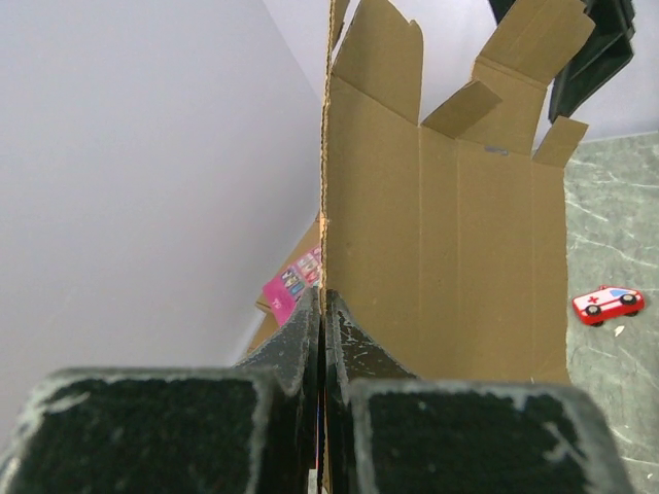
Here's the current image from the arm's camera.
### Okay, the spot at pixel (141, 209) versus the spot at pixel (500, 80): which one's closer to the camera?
spot at pixel (500, 80)

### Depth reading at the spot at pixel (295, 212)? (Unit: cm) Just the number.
90.4

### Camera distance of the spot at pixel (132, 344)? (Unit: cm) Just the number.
62.8

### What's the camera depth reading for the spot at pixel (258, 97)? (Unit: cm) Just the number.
81.0

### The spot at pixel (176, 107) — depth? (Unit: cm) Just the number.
67.3

